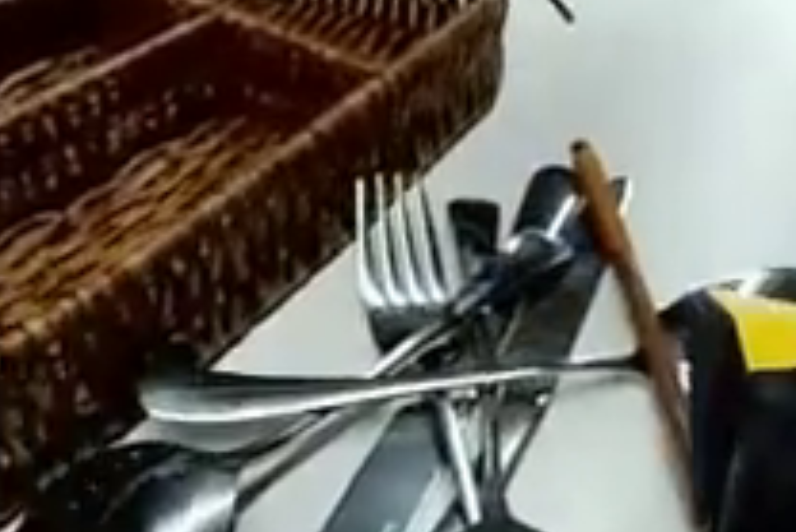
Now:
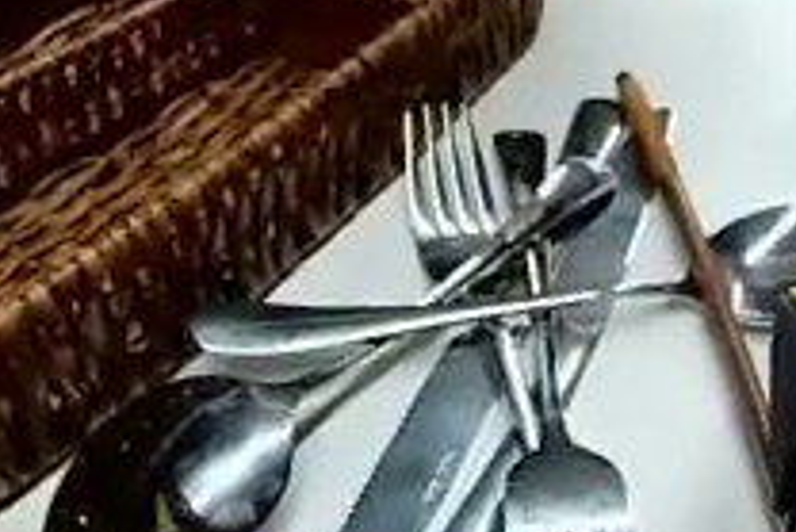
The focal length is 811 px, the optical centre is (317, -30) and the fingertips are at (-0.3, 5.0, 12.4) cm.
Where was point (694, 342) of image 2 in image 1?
[640, 420]
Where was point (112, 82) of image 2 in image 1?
[69, 139]
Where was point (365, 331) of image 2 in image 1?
[311, 401]
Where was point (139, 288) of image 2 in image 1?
[88, 352]
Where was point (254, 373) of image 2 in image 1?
[200, 440]
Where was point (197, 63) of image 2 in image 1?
[154, 122]
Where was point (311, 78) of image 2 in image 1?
[266, 144]
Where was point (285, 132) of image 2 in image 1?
[234, 203]
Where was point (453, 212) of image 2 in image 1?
[403, 281]
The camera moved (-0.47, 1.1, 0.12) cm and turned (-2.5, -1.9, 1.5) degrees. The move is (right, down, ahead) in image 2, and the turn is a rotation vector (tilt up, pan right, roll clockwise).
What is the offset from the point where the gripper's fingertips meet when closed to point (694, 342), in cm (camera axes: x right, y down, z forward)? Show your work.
In image 1: (640, 420)
Lens distortion: too large to triangulate
Depth ≈ 18.5 cm
Right of the camera ≈ 10.2 cm
Down from the camera ≈ 10.0 cm
From the fingertips = (right, down, depth) − fingertips = (10.2, 10.0, 18.5) − (-0.3, 5.0, 12.4) = (10.5, 5.0, 6.1) cm
Is that point where the fingertips would close? no
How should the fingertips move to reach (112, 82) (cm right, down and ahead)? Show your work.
In image 1: (69, 139)
Lens distortion: too large to triangulate
Depth ≈ 26.8 cm
Right of the camera ≈ -7.0 cm
Down from the camera ≈ 3.8 cm
From the fingertips = (right, down, depth) − fingertips = (-7.0, 3.8, 26.8) − (-0.3, 5.0, 12.4) = (-6.7, -1.2, 14.4) cm
Is that point where the fingertips would close? no
